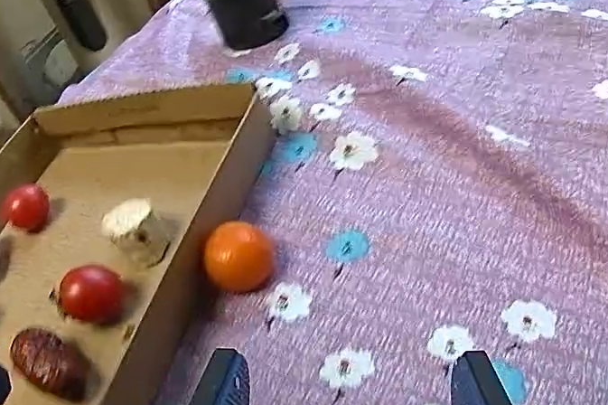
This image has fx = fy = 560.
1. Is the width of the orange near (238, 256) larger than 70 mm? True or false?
False.
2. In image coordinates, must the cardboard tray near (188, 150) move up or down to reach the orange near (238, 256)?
Down.
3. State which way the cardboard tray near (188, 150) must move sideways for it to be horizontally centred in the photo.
Right.
